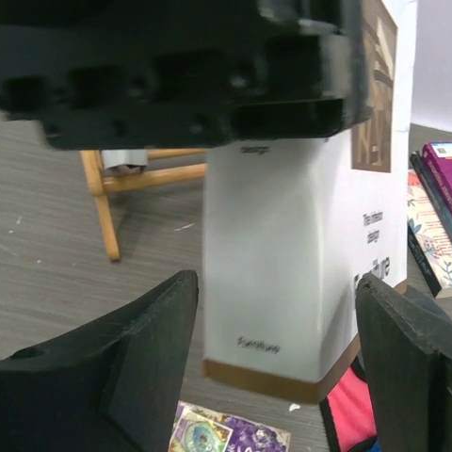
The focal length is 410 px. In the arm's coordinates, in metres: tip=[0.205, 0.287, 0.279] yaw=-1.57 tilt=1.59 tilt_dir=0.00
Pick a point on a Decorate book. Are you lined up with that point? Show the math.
Decorate book: pixel (449, 282)
Where the gripper would land if it went straight down: (274, 280)
Offset right in the picture ≈ 0.230 m
Offset up in the picture ≈ 0.181 m
Picture right, in the arm's axes = (cos(yaw), sin(yaw)) = (cos(-1.57), sin(-1.57)) = (0.001, -1.000)
Picture up, in the arm's axes = (-sin(yaw), cos(yaw)) = (1.000, 0.001)
Move = offset right × picture right + offset up × picture up = 0.230 × (0.001, -1.000) + 0.181 × (1.000, 0.001) = (0.181, -0.230) m
New position = tip + move = (0.205, 0.287) + (0.181, -0.230) = (0.386, 0.057) m
Length of the move = √(0.181² + (-0.230)²) = 0.293 m
Lined up (within 0.02 m)? 0.293 ≥ 0.02, so no
